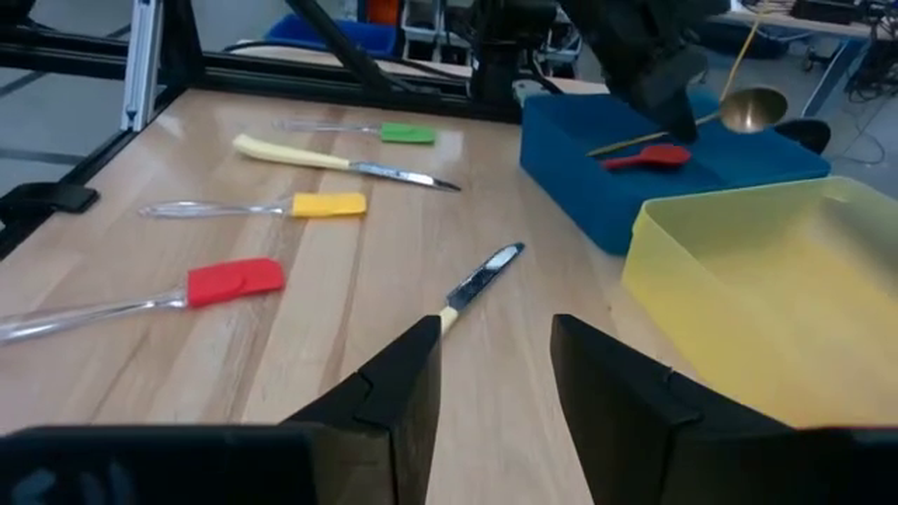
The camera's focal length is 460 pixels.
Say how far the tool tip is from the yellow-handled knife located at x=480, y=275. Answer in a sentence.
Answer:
The yellow-handled knife located at x=480, y=275 sits 0.236 metres from the gripper's fingertips.
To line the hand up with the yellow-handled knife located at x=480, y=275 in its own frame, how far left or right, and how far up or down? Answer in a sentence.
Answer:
The alignment correction needed for the yellow-handled knife located at x=480, y=275 in the tool frame is 0.011 metres to the right and 0.080 metres down.
